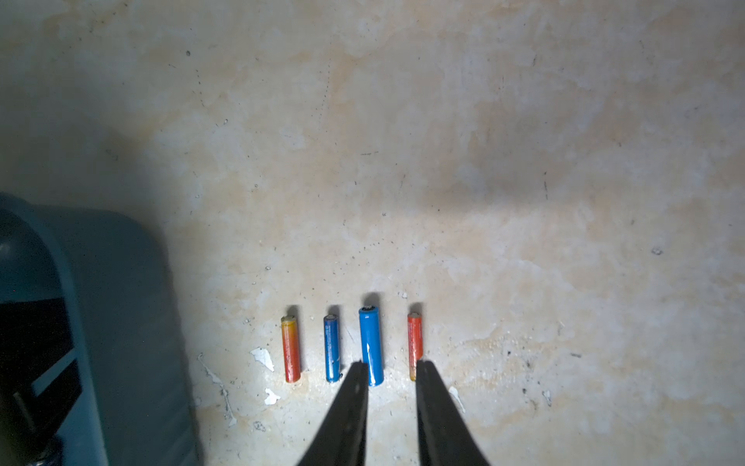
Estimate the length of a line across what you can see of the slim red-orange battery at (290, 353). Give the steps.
Physical span ~ 4.4 cm
Edge pixels: (288, 315), (293, 382)
Span in pixels = sqrt((293 - 288)**2 + (382 - 315)**2) = 67 px
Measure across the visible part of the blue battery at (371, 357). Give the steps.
Physical span ~ 5.1 cm
Edge pixels: (368, 307), (374, 385)
Span in pixels = sqrt((374 - 368)**2 + (385 - 307)**2) = 78 px
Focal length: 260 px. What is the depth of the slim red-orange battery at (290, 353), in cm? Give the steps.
Distance = focal length * physical span / span in pixels = 260 * 4.4 / 67 = 17.1 cm
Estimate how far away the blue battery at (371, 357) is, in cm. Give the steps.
Distance = focal length * physical span / span in pixels = 260 * 5.1 / 78 = 17.0 cm
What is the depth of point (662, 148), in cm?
17.7
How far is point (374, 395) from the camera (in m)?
0.19
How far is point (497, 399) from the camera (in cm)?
18.9
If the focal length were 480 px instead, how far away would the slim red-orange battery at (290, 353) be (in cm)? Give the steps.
Distance = focal length * physical span / span in pixels = 480 * 4.4 / 67 = 31.5 cm
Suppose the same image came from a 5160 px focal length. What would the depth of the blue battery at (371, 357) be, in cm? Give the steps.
Distance = focal length * physical span / span in pixels = 5160 * 5.1 / 78 = 337.4 cm
